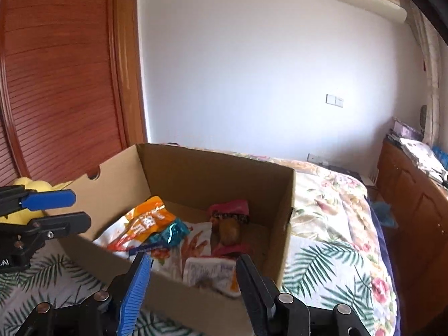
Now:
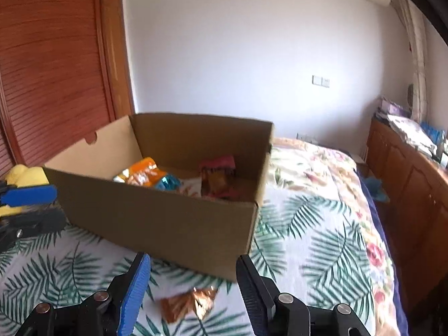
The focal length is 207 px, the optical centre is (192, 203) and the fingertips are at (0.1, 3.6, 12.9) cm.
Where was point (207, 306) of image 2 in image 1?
out of view
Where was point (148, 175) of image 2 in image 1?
[155, 218]
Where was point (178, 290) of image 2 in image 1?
out of view
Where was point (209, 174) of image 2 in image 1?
[220, 220]
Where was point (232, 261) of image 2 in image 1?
[239, 326]
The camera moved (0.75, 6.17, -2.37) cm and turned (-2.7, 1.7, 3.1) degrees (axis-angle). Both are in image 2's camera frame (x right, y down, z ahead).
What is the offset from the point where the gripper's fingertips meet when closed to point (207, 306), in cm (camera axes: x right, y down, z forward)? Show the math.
In image 1: out of view, so can't triangulate
Depth by eye ≈ 19.5 cm
Right of the camera ≈ 1.5 cm
Down from the camera ≈ 10.6 cm
From the fingertips = (right, down, depth) − fingertips = (1.5, 10.6, 19.5) − (0.1, 3.6, 12.9) = (1.4, 7.0, 6.6) cm
If I closed now, would that point be between the fingertips? no
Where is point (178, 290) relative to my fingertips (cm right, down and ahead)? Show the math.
In image 1: out of view, so can't triangulate
Depth by eye ≈ 22.5 cm
Right of the camera ≈ -1.6 cm
Down from the camera ≈ 10.1 cm
From the fingertips = (right, down, depth) − fingertips = (-1.6, 10.1, 22.5) − (0.1, 3.6, 12.9) = (-1.7, 6.5, 9.6) cm
If I closed now, would that point be between the fingertips? no
